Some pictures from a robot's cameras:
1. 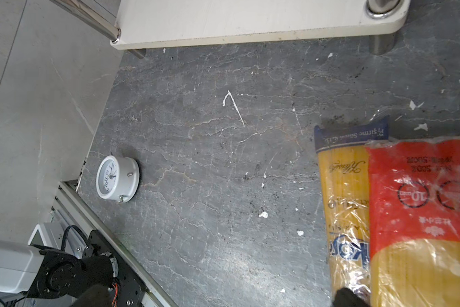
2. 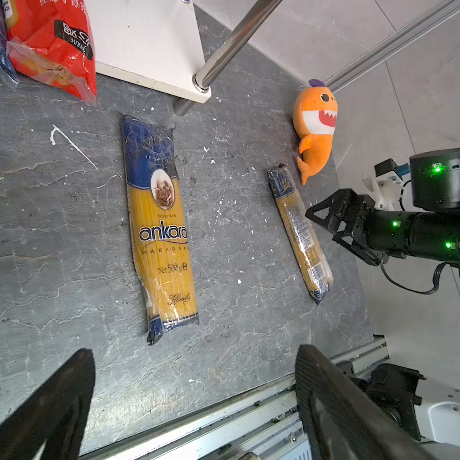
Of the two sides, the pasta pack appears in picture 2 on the left.
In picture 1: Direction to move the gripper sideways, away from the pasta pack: left.
